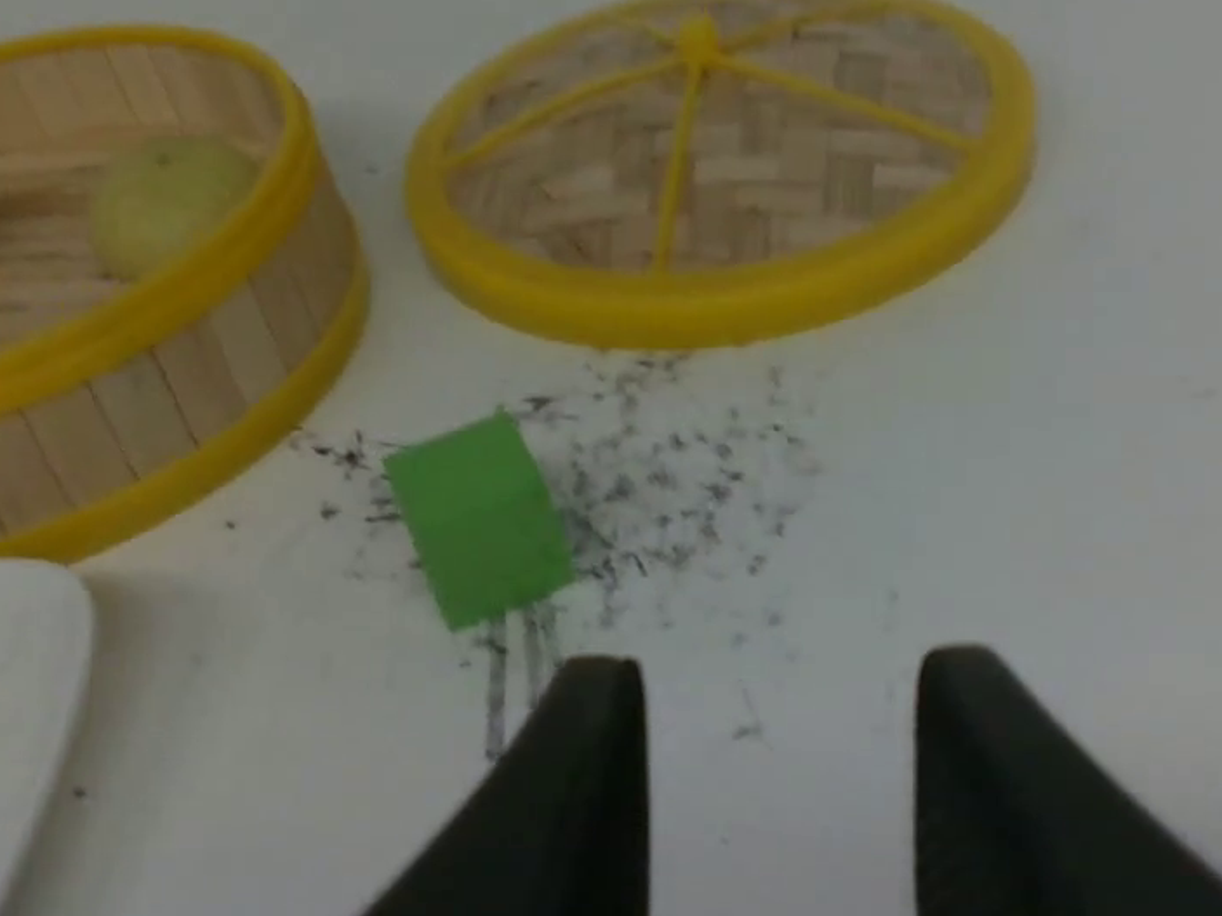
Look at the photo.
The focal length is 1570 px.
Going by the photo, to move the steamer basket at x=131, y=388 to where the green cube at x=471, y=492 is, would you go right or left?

right

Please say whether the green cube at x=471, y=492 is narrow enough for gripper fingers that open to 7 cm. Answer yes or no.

yes

